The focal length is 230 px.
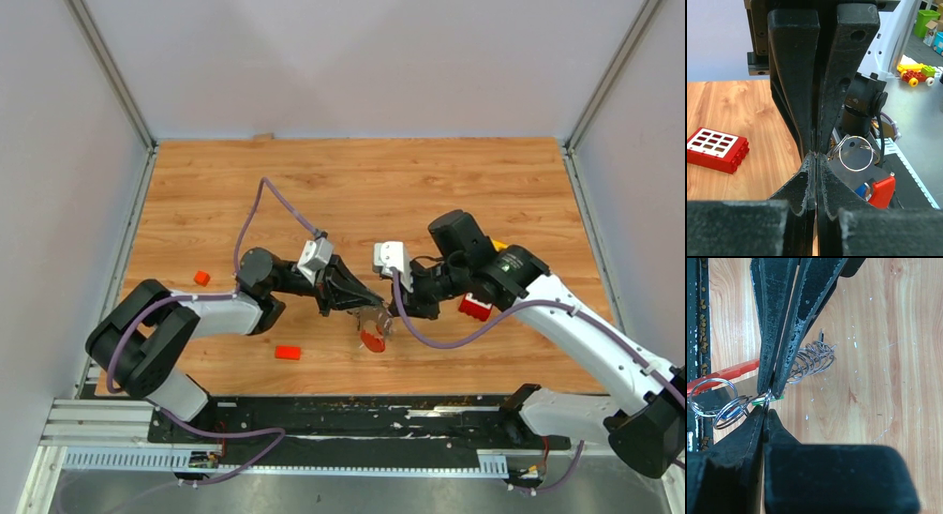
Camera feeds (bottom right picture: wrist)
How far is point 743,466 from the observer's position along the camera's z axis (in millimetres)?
59

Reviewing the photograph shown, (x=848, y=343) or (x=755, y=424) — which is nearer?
(x=755, y=424)

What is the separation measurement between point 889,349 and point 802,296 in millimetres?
285

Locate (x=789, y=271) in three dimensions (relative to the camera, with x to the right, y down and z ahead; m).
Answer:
(-0.009, -0.042, 0.083)

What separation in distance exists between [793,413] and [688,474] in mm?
302

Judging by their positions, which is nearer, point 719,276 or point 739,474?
point 739,474

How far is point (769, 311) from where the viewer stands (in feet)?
0.292

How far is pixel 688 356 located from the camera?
0.312 m

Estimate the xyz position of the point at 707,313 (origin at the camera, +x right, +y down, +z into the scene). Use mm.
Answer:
(-160, -109, 319)

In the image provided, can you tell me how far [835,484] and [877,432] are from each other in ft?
1.080

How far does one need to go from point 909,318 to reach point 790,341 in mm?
307

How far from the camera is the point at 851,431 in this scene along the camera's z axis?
1.118ft

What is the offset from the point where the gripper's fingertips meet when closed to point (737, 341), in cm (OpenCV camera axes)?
(-8.1, -8.2, 17.5)

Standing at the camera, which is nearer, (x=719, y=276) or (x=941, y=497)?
(x=719, y=276)

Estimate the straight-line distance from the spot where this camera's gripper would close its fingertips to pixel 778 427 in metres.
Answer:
0.042

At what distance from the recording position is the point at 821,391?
13.23 inches

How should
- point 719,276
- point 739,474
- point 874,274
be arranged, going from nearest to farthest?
1. point 739,474
2. point 719,276
3. point 874,274

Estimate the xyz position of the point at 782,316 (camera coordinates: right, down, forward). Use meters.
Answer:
(-0.013, -0.028, 0.091)

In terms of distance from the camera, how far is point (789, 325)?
9.2cm

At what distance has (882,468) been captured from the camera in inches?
1.35

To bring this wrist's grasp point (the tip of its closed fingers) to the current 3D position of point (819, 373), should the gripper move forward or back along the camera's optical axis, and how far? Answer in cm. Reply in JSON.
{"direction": "forward", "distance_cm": 19.1}

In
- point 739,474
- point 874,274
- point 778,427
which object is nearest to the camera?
point 739,474

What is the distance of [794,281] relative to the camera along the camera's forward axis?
0.090m

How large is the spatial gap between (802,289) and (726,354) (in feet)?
0.867

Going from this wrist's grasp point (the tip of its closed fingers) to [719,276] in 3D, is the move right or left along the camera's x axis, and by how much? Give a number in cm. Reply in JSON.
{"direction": "left", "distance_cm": 10.9}

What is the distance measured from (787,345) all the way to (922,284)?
1.096ft

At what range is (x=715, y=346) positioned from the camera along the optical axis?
1.040 feet
